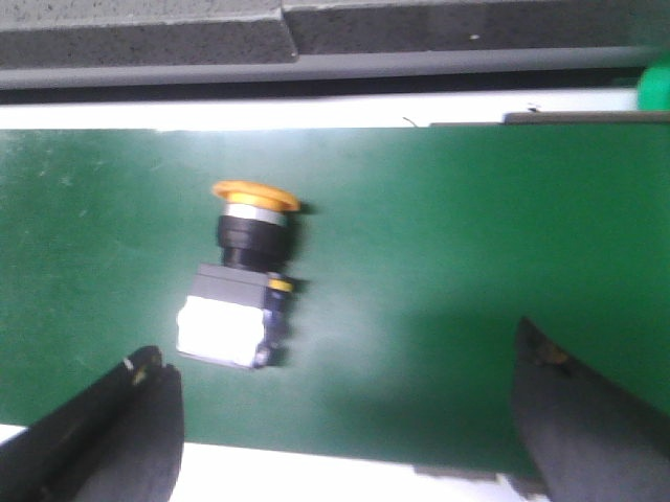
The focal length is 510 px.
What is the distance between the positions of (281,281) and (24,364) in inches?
5.15

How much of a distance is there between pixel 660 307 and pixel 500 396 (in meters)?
0.074

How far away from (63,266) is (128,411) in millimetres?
186

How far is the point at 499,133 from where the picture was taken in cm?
23.6

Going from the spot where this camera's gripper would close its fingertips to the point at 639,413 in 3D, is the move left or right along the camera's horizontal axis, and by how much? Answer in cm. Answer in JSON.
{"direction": "right", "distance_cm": 4.4}

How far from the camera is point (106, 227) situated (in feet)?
0.832

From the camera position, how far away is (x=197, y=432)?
0.739 ft

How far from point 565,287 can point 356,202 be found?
0.317 feet

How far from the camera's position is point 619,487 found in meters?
0.075

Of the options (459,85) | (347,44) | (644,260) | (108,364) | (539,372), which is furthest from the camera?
(459,85)

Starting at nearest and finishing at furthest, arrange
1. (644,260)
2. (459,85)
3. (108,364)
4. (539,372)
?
1. (539,372)
2. (644,260)
3. (108,364)
4. (459,85)

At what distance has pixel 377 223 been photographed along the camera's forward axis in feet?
0.769

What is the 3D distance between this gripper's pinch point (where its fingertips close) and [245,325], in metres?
0.095

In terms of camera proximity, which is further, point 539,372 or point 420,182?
point 420,182

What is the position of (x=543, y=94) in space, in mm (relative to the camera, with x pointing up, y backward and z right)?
(83, -297, 121)

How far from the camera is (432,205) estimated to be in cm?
23.3

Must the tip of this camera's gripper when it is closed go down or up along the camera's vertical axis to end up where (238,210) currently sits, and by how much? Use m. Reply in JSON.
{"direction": "up", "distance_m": 0.044}

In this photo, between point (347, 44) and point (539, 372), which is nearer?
point (539, 372)

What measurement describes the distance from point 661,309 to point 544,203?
62 mm

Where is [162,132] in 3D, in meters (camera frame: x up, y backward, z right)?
(0.053, -0.258, -0.084)

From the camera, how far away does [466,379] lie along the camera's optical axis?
215 mm

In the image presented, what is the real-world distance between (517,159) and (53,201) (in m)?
0.225

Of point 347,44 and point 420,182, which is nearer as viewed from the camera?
point 420,182

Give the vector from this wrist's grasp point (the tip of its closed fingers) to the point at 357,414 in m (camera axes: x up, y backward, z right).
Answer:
(-0.042, -0.101, 0.008)

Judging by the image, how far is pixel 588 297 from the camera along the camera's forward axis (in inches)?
8.50

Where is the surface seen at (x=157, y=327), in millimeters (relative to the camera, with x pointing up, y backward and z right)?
(-41, -238, -80)

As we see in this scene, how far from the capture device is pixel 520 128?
236mm
